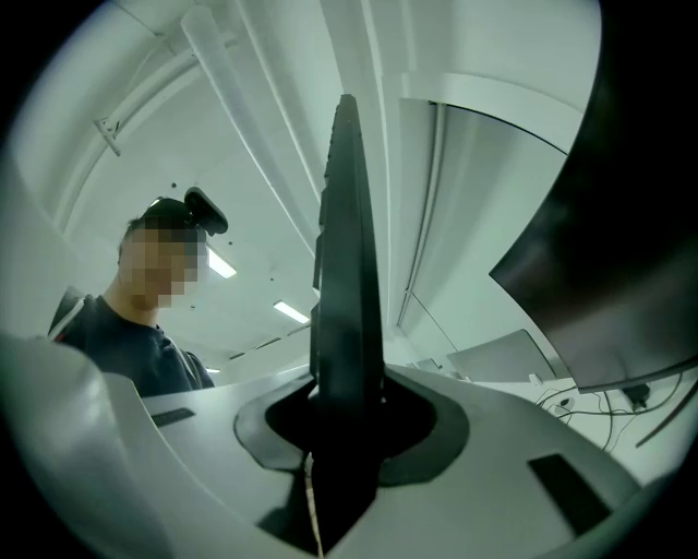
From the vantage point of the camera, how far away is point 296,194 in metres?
0.816

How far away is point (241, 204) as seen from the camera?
4.725 feet

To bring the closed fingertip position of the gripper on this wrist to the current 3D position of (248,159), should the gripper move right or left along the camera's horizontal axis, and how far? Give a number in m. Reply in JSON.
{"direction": "left", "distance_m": 0.915}

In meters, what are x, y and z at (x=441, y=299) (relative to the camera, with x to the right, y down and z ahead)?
(0.814, 0.147, 1.348)

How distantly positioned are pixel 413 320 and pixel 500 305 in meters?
1.651

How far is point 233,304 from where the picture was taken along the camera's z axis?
232.7 cm

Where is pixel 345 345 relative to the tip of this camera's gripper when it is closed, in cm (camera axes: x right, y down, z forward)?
(0.5, -2.2, -2.9)

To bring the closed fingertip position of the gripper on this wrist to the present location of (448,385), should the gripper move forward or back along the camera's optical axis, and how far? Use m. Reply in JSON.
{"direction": "back", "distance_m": 0.040}

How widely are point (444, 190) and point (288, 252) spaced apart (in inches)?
76.86

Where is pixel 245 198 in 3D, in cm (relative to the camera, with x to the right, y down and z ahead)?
(-105.3, -86.5, 141.0)

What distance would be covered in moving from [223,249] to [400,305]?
2.516m

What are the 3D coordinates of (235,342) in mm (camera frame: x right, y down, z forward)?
(-2487, 1288, 3057)

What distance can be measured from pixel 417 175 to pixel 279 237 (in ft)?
5.590

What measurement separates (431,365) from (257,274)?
2.503 m

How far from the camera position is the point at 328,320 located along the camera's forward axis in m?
0.084

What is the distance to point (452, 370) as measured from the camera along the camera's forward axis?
112.7cm

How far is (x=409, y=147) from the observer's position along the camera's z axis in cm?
61.6

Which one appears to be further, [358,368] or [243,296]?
[243,296]

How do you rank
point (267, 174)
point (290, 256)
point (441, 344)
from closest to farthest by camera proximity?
point (267, 174) → point (441, 344) → point (290, 256)

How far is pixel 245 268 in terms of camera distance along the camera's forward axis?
201.3cm

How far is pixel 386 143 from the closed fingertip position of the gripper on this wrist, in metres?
0.866

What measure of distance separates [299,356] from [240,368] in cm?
167.8

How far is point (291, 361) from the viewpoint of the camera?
361.6cm

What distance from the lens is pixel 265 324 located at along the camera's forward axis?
313.1 cm

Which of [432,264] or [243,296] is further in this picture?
[243,296]

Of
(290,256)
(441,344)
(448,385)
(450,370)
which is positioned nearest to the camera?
(448,385)

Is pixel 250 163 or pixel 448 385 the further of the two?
pixel 250 163
